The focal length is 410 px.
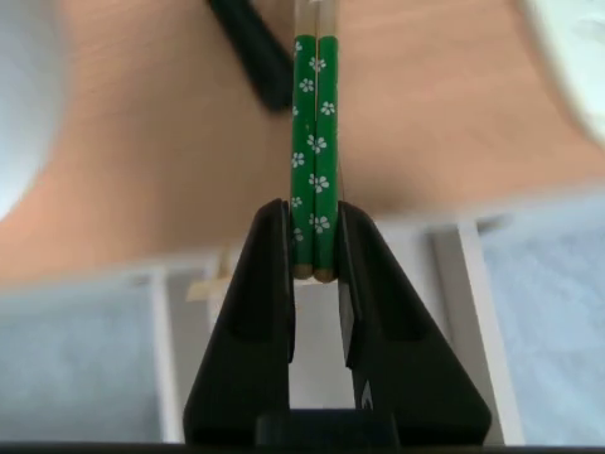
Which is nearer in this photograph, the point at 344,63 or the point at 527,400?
the point at 344,63

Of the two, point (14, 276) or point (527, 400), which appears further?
point (527, 400)

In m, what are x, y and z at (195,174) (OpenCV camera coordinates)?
(-0.048, -0.024, 0.183)

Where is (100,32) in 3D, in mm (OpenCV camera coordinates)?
(-104, -101, 206)

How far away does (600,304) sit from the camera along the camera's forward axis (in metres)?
0.84

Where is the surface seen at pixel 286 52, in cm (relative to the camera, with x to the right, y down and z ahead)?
(-0.8, -8.1, 19.1)

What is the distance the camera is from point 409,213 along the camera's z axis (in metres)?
0.17

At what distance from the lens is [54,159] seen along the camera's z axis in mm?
192

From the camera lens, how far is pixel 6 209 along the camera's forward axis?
0.19 metres

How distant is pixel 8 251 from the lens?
18.5 centimetres

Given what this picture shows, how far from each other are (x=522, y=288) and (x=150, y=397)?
33.61 inches

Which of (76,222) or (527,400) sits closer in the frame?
(76,222)

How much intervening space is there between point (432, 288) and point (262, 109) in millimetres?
402

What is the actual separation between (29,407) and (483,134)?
121.0 cm

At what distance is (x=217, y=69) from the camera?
0.19m

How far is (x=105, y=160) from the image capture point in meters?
0.19

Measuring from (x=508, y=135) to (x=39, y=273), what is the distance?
21.2 centimetres

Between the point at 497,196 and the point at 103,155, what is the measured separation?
0.574 ft

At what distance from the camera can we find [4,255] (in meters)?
0.18

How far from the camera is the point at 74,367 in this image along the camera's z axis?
0.98m

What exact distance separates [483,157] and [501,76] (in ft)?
0.12
